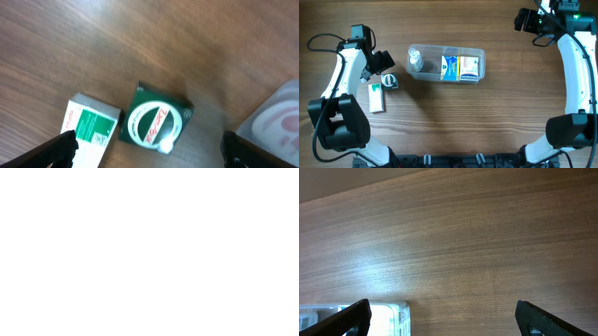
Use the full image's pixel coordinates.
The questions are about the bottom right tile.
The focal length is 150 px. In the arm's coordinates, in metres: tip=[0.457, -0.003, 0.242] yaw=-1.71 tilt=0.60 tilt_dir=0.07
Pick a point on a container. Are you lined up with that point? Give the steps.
Container: pixel (388, 317)
Where the gripper would land if lowered vertically: (464, 284)
Offset right in the picture ≈ -0.157 m
Offset up in the picture ≈ -0.067 m
Picture right, in the arm's axes = (cos(yaw), sin(yaw)) = (cos(-1.71), sin(-1.71)) = (-0.139, -0.990)
Picture up, in the arm's axes = (-sin(yaw), cos(yaw)) = (0.990, -0.139)
Move = offset right × picture right + offset up × picture up = -0.157 × (-0.139, -0.990) + (-0.067) × (0.990, -0.139) = (-0.045, 0.165) m
Goal = tip + move = (0.457, -0.003) + (-0.045, 0.165) = (0.412, 0.162) m
Length of the move = √((-0.045)² + 0.165²) = 0.171 m
Lined up (within 0.02 m)? 0.171 ≥ 0.02, so no
